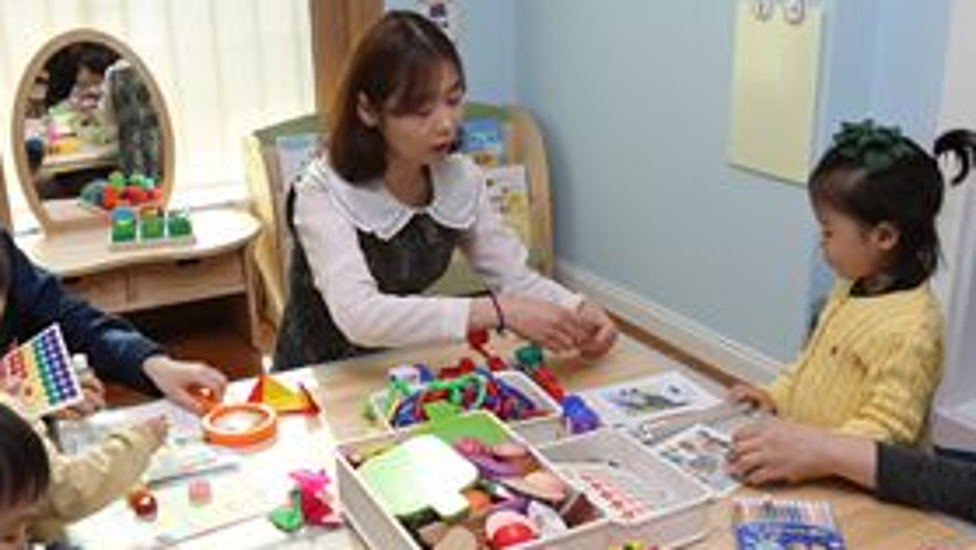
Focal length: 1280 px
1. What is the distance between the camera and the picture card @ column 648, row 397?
roughly 5.9 feet
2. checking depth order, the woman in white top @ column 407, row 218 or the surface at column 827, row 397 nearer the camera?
the surface at column 827, row 397
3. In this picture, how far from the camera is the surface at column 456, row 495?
roughly 4.7 feet
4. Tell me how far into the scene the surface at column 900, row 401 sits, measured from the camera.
roughly 5.7 feet
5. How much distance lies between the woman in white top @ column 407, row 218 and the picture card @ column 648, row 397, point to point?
roughly 1.9 feet
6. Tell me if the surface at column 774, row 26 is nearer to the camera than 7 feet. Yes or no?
no
